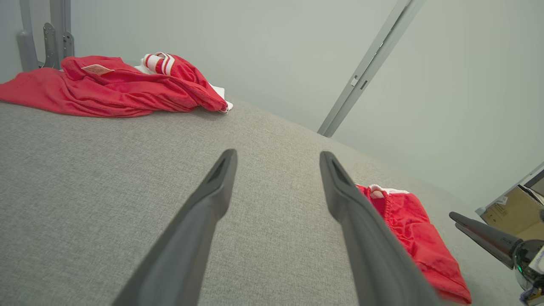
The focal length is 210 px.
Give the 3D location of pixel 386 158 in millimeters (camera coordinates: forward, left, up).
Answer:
(879, -497, -56)

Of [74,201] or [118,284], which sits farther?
[74,201]

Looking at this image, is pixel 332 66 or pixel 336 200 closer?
pixel 336 200

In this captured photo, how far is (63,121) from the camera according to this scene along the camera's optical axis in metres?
0.229

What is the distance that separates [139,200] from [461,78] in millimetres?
977

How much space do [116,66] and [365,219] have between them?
37.7 centimetres

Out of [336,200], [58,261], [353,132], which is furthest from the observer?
[353,132]

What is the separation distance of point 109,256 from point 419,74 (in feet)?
2.949

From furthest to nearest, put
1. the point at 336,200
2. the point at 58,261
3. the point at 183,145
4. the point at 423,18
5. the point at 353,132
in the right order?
the point at 353,132 → the point at 423,18 → the point at 183,145 → the point at 58,261 → the point at 336,200

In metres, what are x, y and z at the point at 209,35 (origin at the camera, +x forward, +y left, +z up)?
(0.651, 0.194, 0.349)

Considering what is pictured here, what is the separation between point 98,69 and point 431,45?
87.1cm

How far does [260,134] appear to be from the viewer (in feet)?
1.223

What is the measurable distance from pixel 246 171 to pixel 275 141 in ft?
0.365

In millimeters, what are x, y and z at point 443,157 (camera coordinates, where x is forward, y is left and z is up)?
(861, -738, -52)

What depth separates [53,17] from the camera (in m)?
0.614

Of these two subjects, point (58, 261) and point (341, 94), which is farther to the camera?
point (341, 94)

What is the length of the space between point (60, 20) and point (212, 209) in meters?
0.955

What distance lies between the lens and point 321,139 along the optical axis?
1.563ft

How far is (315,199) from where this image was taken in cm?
29.1

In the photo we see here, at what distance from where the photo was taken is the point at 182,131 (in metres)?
0.294

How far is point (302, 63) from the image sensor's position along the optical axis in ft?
2.260

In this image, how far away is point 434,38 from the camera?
2.092ft

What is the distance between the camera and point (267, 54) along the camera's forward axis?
2.216ft
